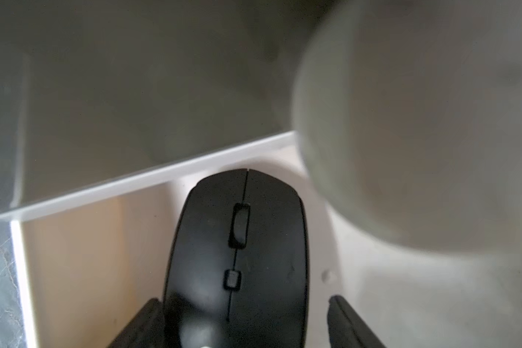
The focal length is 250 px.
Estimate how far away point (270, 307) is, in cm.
8.8
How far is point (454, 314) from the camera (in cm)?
10.8
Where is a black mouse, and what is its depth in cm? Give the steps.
Position in the image: (237, 273)
Edge pixels: (165, 284), (308, 287)
Span in pixels = sqrt((308 - 165)**2 + (287 - 284)**2) = 143 px
Actual span ~ 5.3 cm
Depth = focal length * actual span / span in pixels = 250 * 5.3 / 143 = 9.3 cm
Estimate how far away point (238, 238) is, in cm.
9.5
